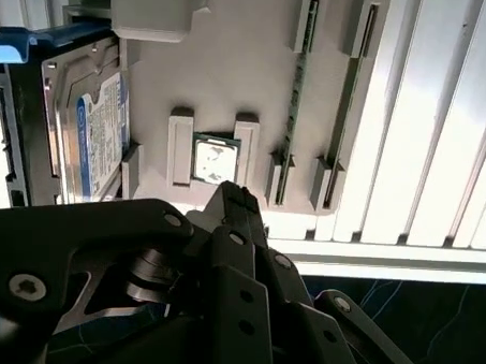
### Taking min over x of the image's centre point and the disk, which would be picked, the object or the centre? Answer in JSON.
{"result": "the object"}

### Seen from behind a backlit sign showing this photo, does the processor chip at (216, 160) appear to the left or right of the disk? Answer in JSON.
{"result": "left"}

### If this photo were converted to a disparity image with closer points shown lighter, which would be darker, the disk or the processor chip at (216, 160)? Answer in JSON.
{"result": "the processor chip"}

